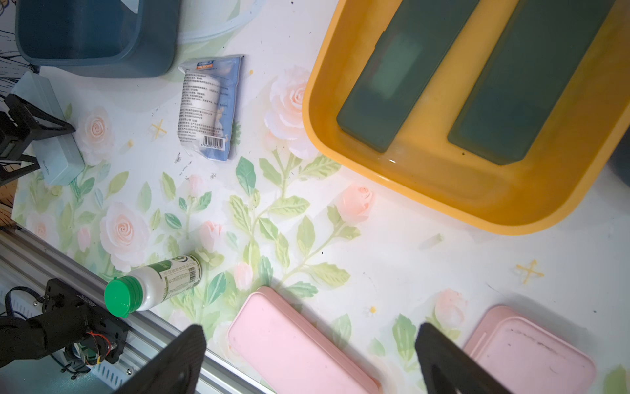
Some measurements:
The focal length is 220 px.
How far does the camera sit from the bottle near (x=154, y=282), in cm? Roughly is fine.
27 cm
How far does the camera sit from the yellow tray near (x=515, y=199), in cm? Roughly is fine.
23 cm
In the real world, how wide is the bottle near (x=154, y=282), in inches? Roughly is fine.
2 in
